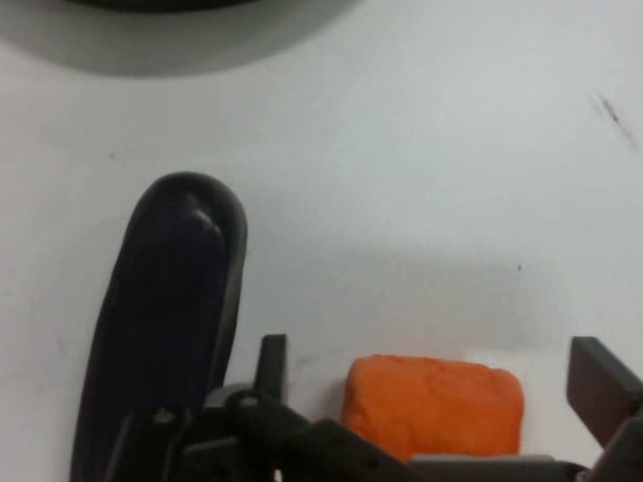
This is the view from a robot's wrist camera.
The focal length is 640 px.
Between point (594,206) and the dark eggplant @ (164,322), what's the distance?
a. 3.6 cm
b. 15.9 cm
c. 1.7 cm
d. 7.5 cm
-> b
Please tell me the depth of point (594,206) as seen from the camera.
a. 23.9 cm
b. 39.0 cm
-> a
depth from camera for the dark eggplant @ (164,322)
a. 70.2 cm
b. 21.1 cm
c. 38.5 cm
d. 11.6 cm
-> b
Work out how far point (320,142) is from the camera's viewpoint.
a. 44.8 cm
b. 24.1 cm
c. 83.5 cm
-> b
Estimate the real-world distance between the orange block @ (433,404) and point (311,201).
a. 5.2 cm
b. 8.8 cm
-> b
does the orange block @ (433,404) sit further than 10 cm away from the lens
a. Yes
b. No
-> a
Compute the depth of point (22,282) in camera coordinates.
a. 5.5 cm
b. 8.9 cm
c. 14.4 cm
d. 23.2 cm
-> d
